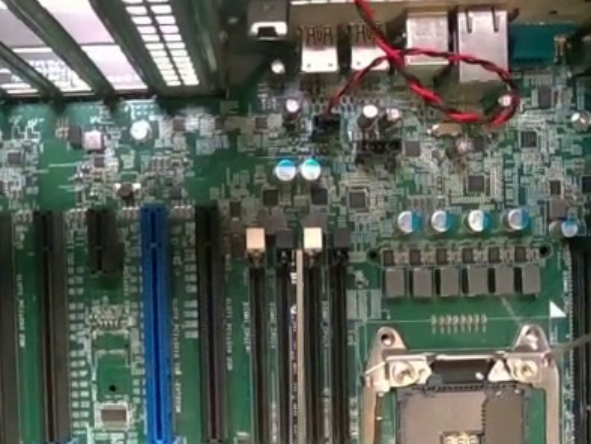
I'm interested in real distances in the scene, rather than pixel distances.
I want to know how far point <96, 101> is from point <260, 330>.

10.9 cm.

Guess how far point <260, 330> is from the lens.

22.6 cm.

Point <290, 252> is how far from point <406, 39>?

8.4 cm.

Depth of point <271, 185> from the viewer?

23.2 cm.

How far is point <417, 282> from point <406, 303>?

1.0 cm.

